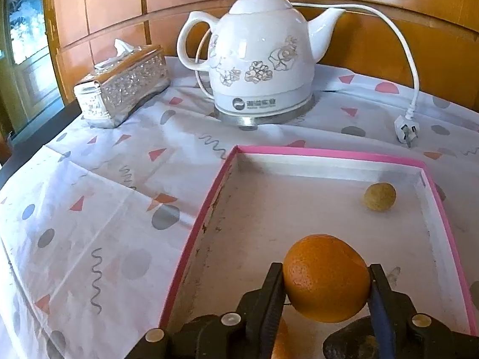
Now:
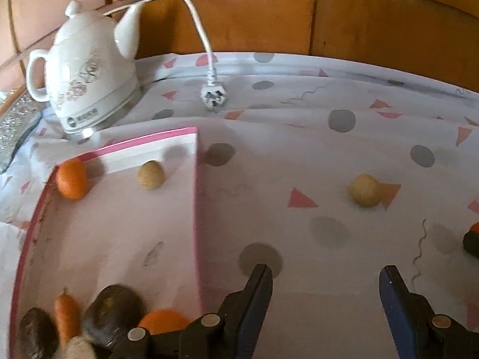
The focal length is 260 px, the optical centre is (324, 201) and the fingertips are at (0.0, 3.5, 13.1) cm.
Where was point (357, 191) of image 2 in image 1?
out of view
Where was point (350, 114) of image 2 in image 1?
out of view
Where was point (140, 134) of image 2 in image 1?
[345, 146]
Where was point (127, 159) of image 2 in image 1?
[332, 169]
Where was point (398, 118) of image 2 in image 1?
out of view
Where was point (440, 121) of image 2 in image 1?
out of view
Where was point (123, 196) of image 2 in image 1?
[333, 207]
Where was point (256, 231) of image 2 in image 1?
[476, 271]
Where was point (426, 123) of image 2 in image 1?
out of view
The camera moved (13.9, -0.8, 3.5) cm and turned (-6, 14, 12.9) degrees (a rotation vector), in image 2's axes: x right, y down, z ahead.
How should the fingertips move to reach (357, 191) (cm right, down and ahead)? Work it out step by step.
In image 1: out of view, so can't triangulate
Depth by eye: about 21.5 cm
Right of the camera = (x - centre x) * depth / focal length = (357 - 324) * 21.5 / 260 = 2.7 cm
Down from the camera = (y - centre y) * depth / focal length = (191 - 201) * 21.5 / 260 = -0.8 cm
From the fingertips = (right, down, depth) - fingertips = (2.7, -0.8, 21.5) - (0.0, 3.5, 13.1) = (2.7, -4.3, 8.4) cm
If I closed now, would that point be between the fingertips? no
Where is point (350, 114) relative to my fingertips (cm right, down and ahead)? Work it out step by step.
In image 1: out of view, so can't triangulate
Depth by eye: about 27.6 cm
Right of the camera: about 2.9 cm
Down from the camera: about -9.6 cm
From the fingertips = (right, down, depth) - fingertips = (2.9, -9.6, 27.6) - (0.0, 3.5, 13.1) = (2.9, -13.1, 14.5) cm
If I closed now, would that point be between the fingertips? no
